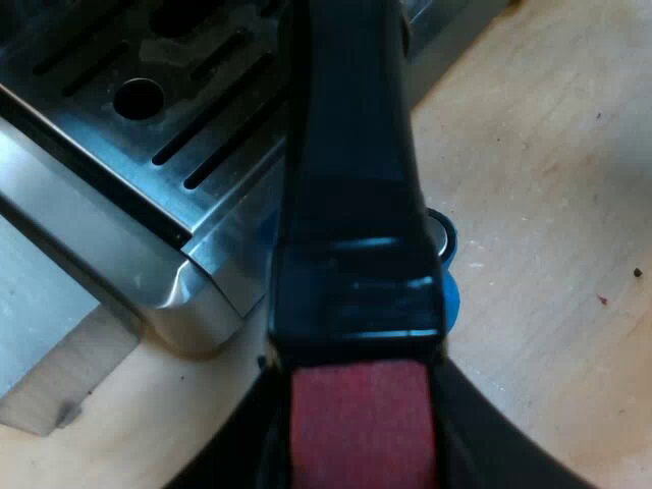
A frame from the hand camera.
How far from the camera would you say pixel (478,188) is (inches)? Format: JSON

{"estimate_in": 11.6}

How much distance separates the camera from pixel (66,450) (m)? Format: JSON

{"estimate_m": 0.242}

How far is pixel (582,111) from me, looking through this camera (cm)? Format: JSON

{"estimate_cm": 31.5}

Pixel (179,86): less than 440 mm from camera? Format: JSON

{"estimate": true}

